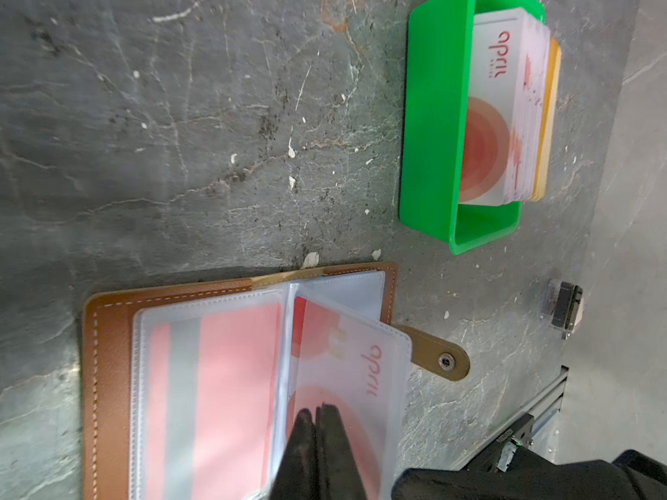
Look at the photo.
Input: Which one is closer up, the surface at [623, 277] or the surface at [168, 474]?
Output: the surface at [168, 474]
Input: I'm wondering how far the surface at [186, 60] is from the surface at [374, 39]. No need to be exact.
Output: 10 cm
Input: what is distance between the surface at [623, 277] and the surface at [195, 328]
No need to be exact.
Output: 74 cm
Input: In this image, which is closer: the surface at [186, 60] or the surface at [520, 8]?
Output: the surface at [186, 60]
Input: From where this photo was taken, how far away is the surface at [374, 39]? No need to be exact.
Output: 17 cm
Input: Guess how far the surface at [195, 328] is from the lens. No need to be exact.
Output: 13 cm
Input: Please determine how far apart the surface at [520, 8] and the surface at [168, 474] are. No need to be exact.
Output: 25 cm
